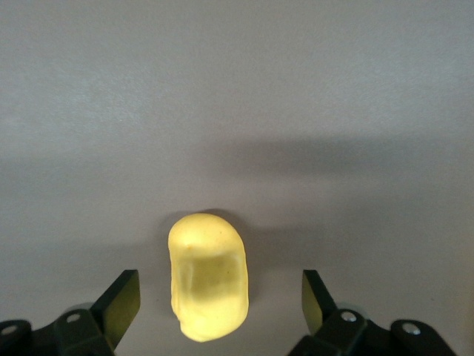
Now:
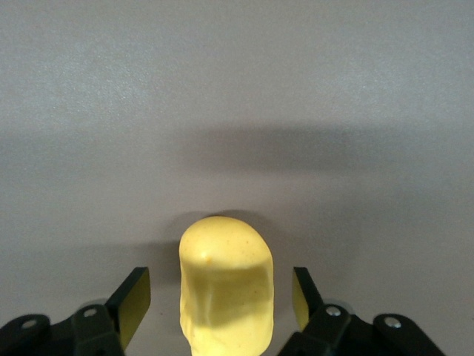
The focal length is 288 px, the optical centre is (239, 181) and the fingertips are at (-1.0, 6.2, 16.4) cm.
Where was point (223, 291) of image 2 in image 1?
[202, 273]
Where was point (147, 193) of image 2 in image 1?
[141, 196]
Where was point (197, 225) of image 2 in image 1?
[181, 221]
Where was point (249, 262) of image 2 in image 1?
[221, 247]
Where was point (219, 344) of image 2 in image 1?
[201, 316]
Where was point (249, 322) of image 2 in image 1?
[224, 298]
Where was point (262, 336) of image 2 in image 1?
[236, 310]
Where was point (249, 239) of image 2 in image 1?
[223, 230]
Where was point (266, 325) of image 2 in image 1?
[240, 301]
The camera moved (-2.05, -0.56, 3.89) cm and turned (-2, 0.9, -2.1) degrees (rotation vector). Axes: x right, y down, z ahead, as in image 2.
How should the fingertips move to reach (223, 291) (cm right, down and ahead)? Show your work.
Same point in image 1: (202, 273)
Lens distortion: small
Corrected for the turn = (202, 273) rotated by (2, -0.9, 2.1) degrees = (195, 261)
Disparity in y = 261 - 291 = -30 px
Pixels from centre = 261 - 181 = 80 px
Depth = (focal length * move down - pixels from centre * move ahead) / disparity = (288 * (-0.56) - 80 * 3.89) / (-30) = (-161.28 - 311.2) / (-30) = -472.48 / (-30) = 15.7 cm
Right of the camera = (x - centre x) * depth / focal length = (223 - 239) * 15.7 / 288 = -0.9 cm
Down from the camera = (y - centre y) * depth / focal length = (291 - 181) * 15.7 / 288 = 6.0 cm
From the fingertips = (right, down, depth) - fingertips = (-0.9, 6.0, 15.7) - (-1.0, 6.2, 16.4) = (0.1, -0.2, -0.7) cm
Would closing now pinch that exact spot? yes
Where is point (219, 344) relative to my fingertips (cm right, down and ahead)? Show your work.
Same point in image 1: (201, 316)
Lens distortion: small
Corrected for the turn = (201, 316) rotated by (2, -0.9, 2.1) degrees = (192, 303)
Disparity in y = 303 - 344 = -41 px
Pixels from centre = 303 - 181 = 122 px
Depth = (focal length * move down - pixels from centre * move ahead) / disparity = (288 * (-0.56) - 122 * 3.89) / (-41) = (-161.28 - 474.58) / (-41) = -635.86 / (-41) = 15.5 cm
Right of the camera = (x - centre x) * depth / focal length = (219 - 239) * 15.5 / 288 = -1.1 cm
Down from the camera = (y - centre y) * depth / focal length = (344 - 181) * 15.5 / 288 = 8.8 cm
From the fingertips = (right, down, depth) - fingertips = (-1.1, 8.8, 15.5) - (-1.0, 6.2, 16.4) = (-0.1, 2.6, -0.9) cm
Would closing now pinch that exact spot? no
